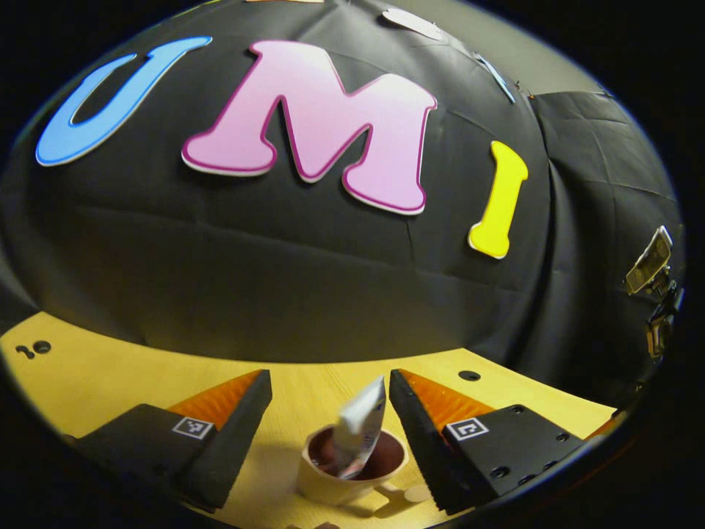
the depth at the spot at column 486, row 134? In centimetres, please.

38.8 cm

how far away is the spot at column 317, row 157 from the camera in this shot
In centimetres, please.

27.6 cm

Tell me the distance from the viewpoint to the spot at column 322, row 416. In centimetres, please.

24.9 cm

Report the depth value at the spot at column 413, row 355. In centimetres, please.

47.9 cm

